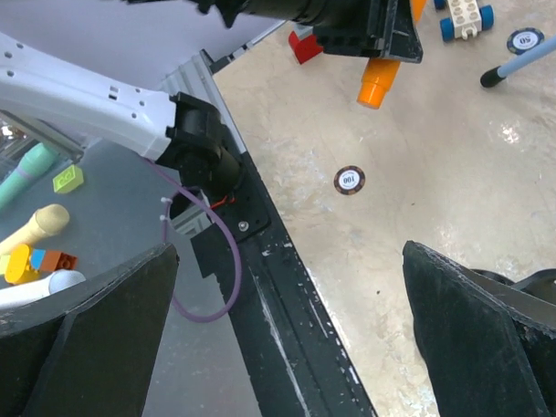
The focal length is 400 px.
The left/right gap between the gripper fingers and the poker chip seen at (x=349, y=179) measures 7.6 centimetres to the right.
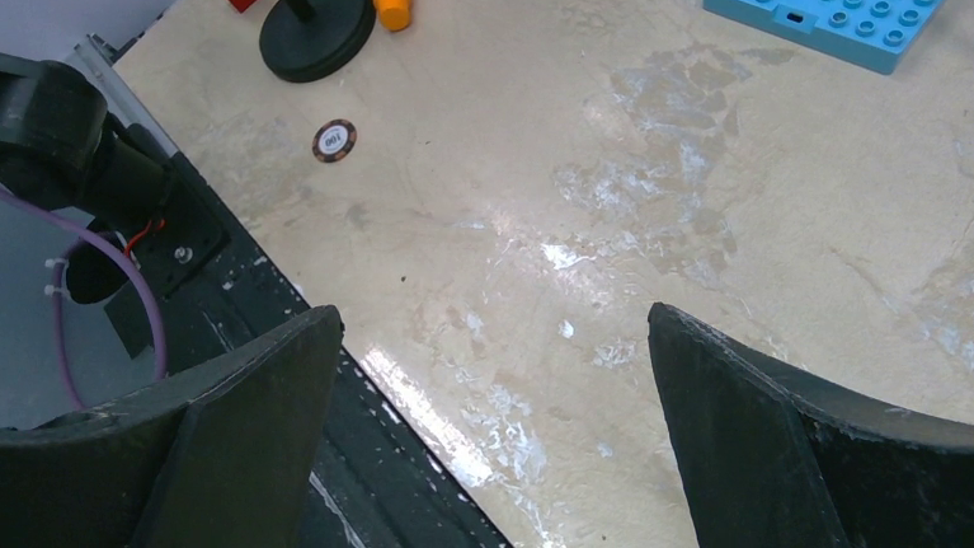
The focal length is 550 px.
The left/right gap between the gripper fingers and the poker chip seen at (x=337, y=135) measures 12.6 centimetres to the left.
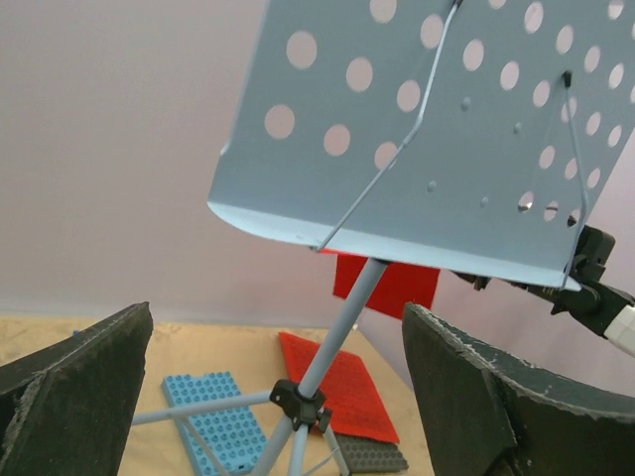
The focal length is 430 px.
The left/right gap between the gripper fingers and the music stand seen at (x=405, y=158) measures 8.5 centimetres to the right.
